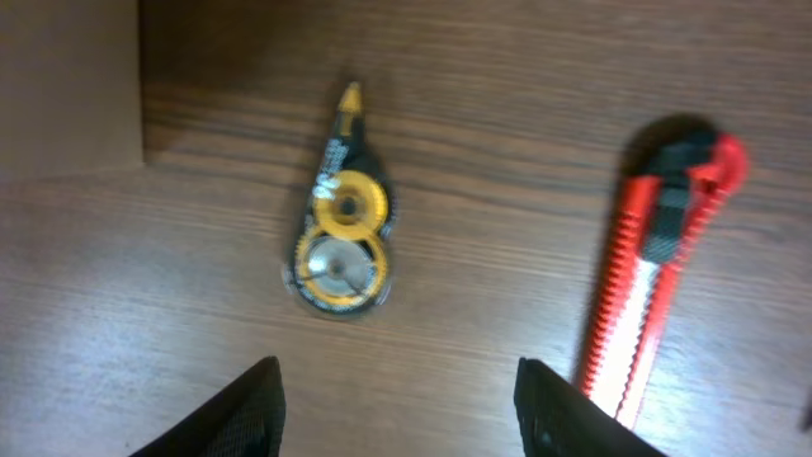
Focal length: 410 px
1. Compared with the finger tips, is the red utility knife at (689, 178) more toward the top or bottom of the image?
Top.
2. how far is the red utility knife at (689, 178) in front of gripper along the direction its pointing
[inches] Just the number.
3.0
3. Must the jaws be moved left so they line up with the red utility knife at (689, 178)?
No.
